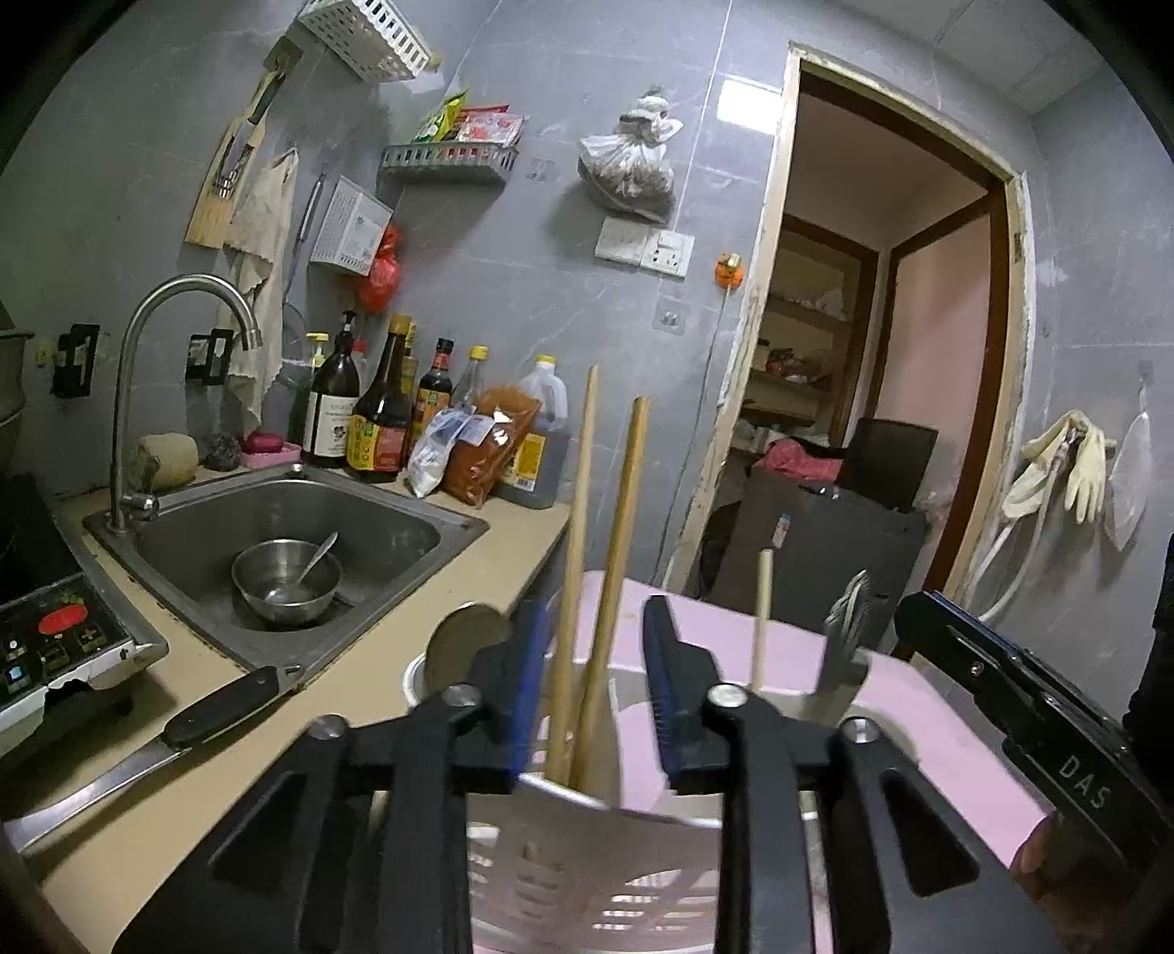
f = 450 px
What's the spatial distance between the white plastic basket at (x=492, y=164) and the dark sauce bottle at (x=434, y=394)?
44.5 centimetres
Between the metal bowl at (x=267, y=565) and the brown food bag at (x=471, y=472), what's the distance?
35.1 centimetres
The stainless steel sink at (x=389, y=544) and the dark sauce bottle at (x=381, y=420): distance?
19.0 centimetres
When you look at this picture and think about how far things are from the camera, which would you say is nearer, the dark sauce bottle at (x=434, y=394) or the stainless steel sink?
The stainless steel sink
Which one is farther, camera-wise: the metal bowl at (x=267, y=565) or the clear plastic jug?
The clear plastic jug
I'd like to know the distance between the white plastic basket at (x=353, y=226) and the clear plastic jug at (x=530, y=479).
54.3 centimetres
